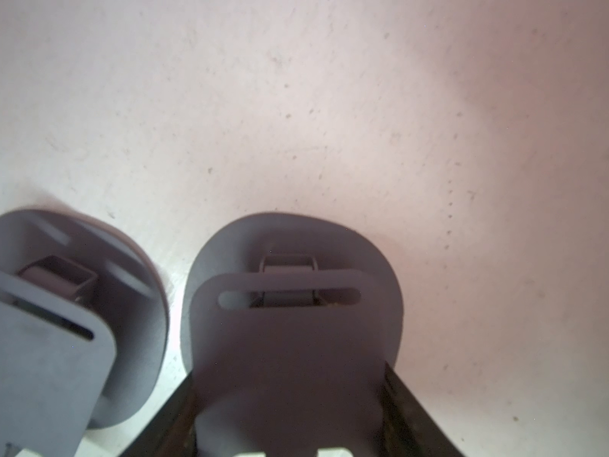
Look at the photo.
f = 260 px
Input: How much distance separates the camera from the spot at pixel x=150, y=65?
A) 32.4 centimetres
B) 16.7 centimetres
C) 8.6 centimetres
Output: C
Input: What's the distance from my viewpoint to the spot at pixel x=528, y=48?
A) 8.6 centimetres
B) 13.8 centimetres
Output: A
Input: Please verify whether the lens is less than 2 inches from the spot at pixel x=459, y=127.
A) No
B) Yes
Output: A
